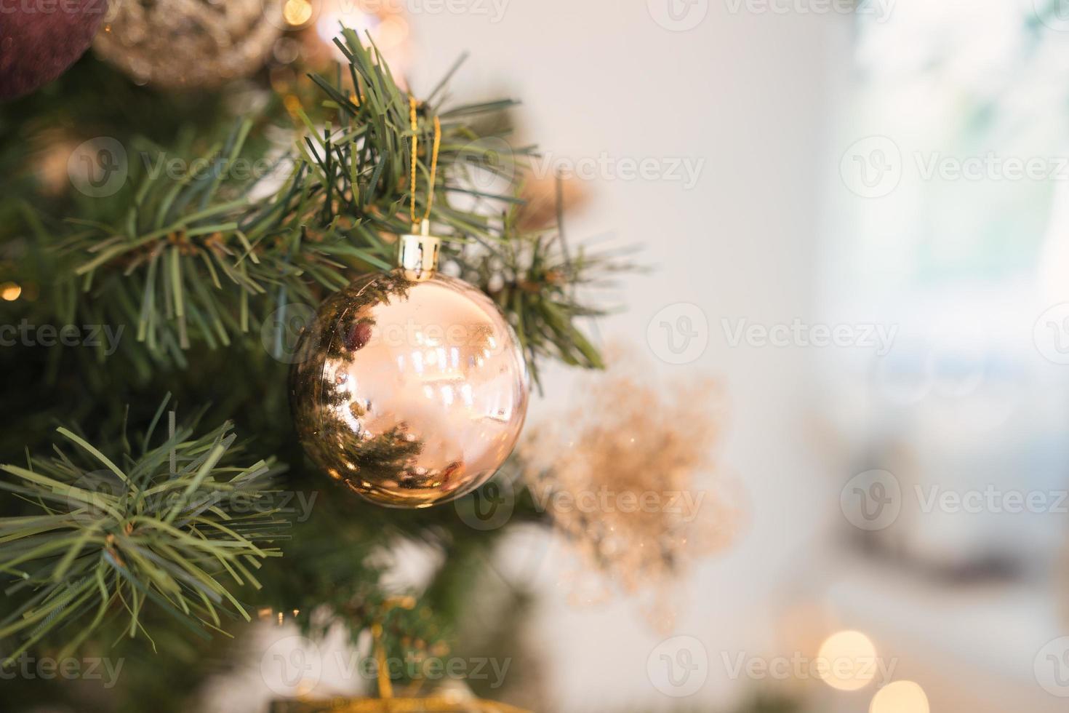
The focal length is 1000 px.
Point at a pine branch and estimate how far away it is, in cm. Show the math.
Position in the image: (306, 227)
Edges: (58, 257), (601, 261)
Size in pixels = √((601 − 58)² + (261 − 257)²) = 543 px
Actual size ≈ 14.5 cm
Distance = focal length × actual size / size in pixels = 1000 × 14.5 / 543 = 26.7 cm
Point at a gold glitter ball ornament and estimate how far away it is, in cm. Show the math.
Position in the image: (409, 385)
Edges: (407, 507), (425, 222)
Size in pixels = √((425 − 407)² + (507 − 222)²) = 286 px
Actual size ≈ 7.1 cm
Distance = focal length × actual size / size in pixels = 1000 × 7.1 / 286 = 24.8 cm
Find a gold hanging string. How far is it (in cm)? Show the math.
Position in the image: (416, 161)
Edges: (414, 96), (422, 221)
Size in pixels = √((422 − 414)² + (221 − 96)²) = 125 px
Actual size ≈ 3.2 cm
Distance = focal length × actual size / size in pixels = 1000 × 3.2 / 125 = 25.6 cm
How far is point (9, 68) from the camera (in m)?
0.224
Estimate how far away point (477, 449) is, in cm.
25.2
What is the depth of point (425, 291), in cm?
25.3
